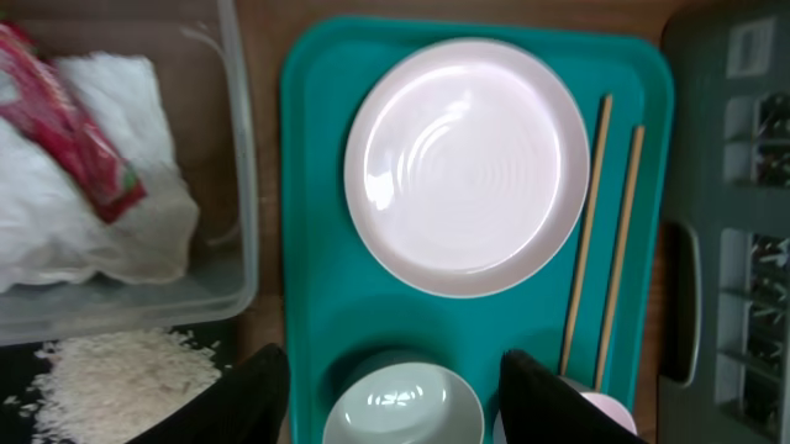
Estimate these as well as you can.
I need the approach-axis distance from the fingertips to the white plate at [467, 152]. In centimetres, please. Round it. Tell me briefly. Approx. 23 cm.
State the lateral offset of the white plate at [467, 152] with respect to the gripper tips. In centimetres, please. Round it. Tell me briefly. Probably 5 cm to the right.
